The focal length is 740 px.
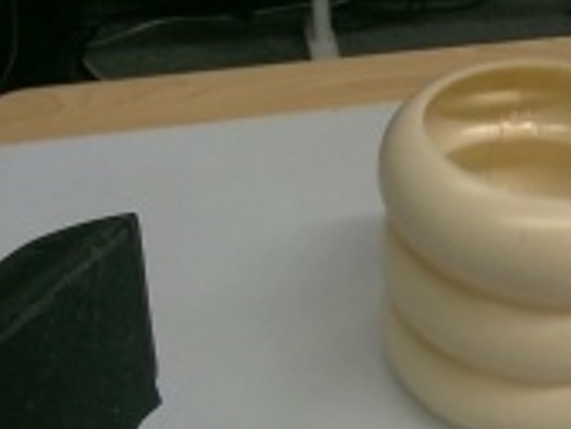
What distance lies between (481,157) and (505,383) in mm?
80

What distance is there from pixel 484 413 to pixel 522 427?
13 millimetres

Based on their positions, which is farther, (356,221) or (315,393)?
(356,221)

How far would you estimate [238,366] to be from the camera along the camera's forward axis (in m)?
0.283

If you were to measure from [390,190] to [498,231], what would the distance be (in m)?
0.038

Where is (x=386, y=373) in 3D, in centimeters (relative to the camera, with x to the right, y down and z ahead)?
(3.8, 5.9, 27.1)

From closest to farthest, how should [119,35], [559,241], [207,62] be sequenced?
1. [559,241]
2. [207,62]
3. [119,35]

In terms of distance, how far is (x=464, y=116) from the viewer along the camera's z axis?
0.804 ft

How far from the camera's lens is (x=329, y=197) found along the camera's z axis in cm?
35.7

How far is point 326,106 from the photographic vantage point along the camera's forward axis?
465mm

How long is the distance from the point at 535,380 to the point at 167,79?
35.2 centimetres

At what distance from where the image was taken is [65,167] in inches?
15.57

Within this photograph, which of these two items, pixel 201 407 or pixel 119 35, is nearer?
pixel 201 407

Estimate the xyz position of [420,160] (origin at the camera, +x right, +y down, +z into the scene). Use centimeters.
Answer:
(3.9, -1.5, 20.6)

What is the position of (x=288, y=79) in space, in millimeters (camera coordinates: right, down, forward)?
(4, -89, 492)

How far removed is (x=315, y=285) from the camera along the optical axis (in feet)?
1.022

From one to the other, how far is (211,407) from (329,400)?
42 mm

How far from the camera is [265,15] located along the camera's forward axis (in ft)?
6.710

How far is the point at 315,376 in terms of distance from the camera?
27.4 centimetres

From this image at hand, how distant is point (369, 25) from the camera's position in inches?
76.56

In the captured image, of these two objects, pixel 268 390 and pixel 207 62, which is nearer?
pixel 268 390

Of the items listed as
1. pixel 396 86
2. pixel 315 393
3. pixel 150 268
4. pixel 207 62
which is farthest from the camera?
pixel 207 62

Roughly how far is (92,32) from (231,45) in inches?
14.62
